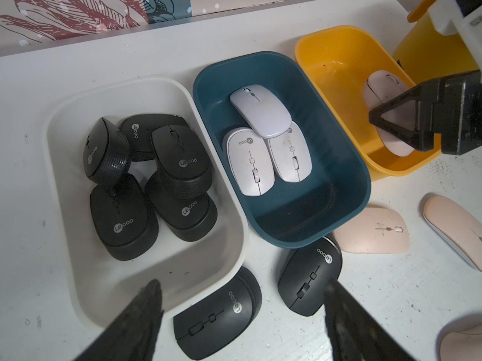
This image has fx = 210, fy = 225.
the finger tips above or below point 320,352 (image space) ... above
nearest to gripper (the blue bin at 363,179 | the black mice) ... the black mice
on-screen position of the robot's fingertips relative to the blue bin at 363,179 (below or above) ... below
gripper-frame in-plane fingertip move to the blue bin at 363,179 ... 15.2 cm right; 4.4 cm down
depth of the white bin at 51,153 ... 22.0 cm
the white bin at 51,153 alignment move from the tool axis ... 19.7 cm left; 0.1 cm up
